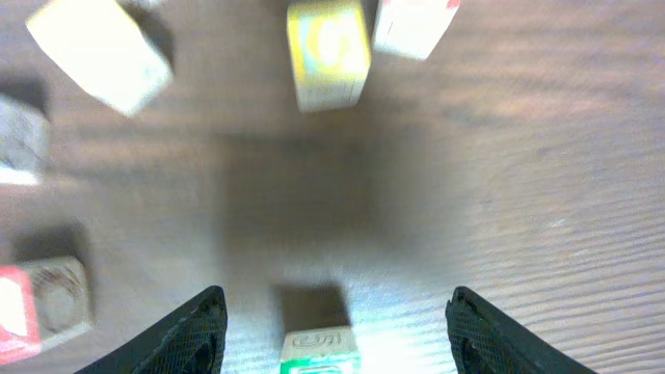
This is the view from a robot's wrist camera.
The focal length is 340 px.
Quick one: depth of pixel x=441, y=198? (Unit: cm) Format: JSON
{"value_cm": 16.2}
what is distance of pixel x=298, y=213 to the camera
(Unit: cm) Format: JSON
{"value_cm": 15.7}
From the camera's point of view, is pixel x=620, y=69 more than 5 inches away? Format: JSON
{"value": true}
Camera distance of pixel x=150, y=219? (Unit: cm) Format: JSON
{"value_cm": 15.2}
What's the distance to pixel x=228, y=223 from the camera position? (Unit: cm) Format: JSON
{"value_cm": 15.4}
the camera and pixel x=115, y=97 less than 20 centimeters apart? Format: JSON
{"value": true}
